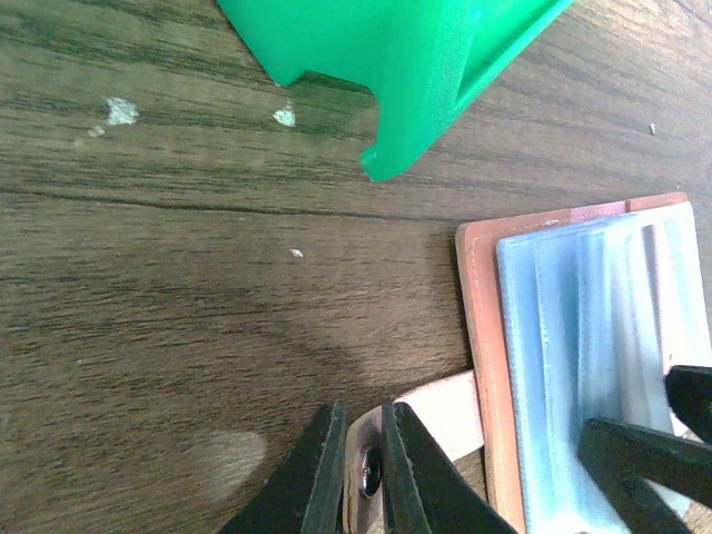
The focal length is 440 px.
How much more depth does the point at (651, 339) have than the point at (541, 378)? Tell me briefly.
Looks like 0.021 meters.
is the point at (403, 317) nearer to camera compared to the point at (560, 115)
Yes
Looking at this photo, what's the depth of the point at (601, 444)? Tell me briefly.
About 0.122 meters from the camera.
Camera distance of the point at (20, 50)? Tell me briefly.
Depth: 0.071 meters.
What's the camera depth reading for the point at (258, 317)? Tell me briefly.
Approximately 0.091 meters.
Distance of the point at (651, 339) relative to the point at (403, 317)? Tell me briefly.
Best guess: 0.097 meters.
